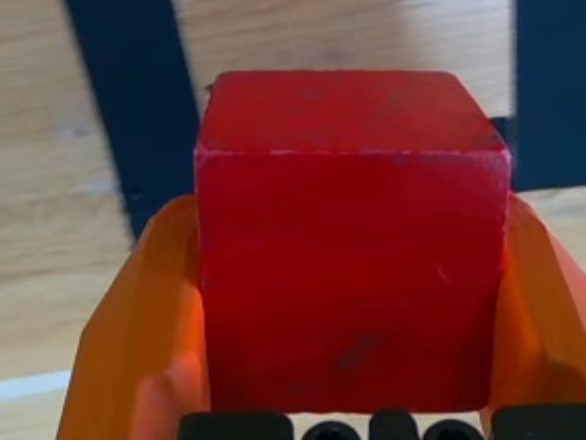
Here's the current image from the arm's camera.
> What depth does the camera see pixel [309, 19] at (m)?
Its depth is about 0.151 m.
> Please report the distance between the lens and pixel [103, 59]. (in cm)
Somewhere near 15.2 cm.
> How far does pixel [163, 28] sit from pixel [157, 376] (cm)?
Estimated: 7.4 cm.
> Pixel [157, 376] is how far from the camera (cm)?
10.0 cm.
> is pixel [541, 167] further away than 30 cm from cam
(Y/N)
N
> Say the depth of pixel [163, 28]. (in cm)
15.0 cm from the camera.
